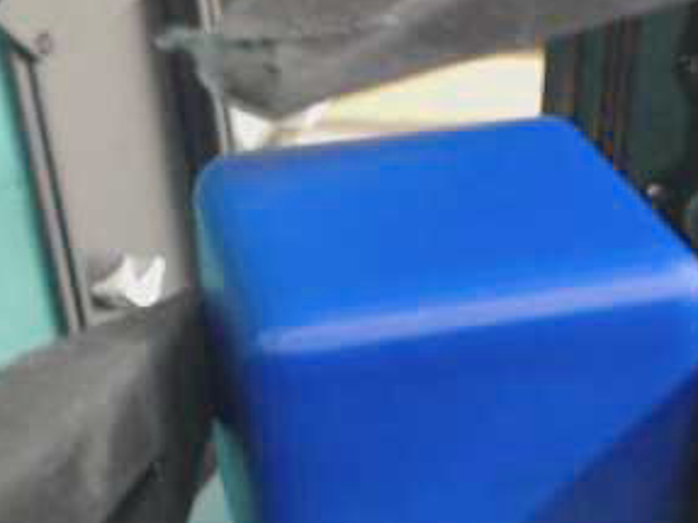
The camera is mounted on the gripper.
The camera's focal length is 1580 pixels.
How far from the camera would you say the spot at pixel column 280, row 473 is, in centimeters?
13.0 centimeters
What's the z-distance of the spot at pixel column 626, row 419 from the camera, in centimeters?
13.3 centimeters
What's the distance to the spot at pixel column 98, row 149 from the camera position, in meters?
0.674 meters
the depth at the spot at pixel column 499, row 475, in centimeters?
13.3 centimeters
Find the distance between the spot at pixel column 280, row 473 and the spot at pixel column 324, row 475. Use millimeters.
4 millimeters
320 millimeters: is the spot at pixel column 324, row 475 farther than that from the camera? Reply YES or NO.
NO
